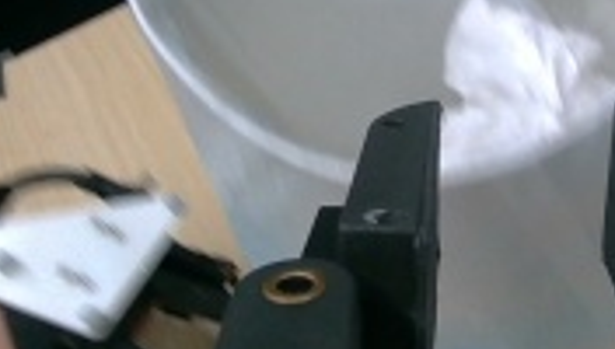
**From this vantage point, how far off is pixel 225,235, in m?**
The depth of pixel 225,235 is 0.482 meters.

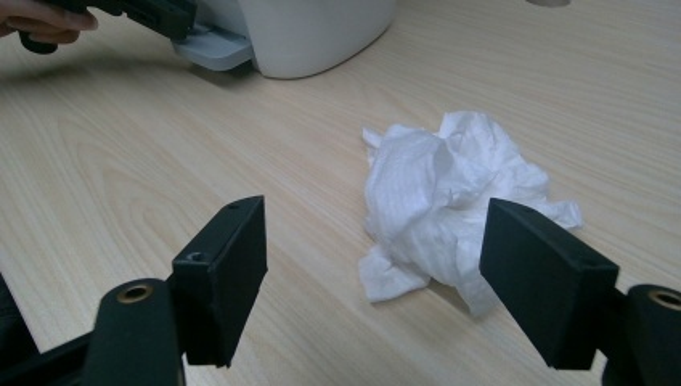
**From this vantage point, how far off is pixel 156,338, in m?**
The depth of pixel 156,338 is 0.053 meters.

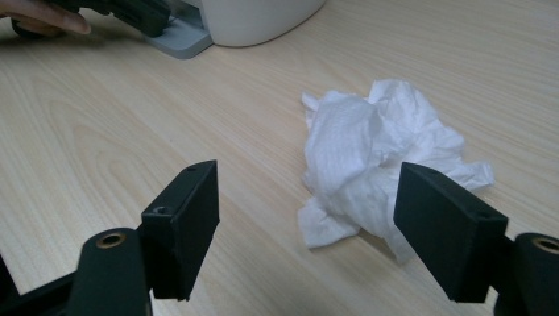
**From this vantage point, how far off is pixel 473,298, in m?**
The depth of pixel 473,298 is 0.070 meters.

